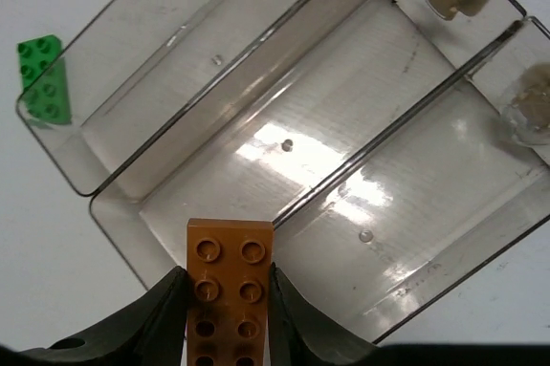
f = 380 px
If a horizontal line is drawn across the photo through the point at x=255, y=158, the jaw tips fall below it.
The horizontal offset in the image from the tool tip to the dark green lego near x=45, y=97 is 4.7in to the left.
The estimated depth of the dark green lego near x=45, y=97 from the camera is 9.2in.
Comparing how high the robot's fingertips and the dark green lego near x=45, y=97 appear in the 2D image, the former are lower.
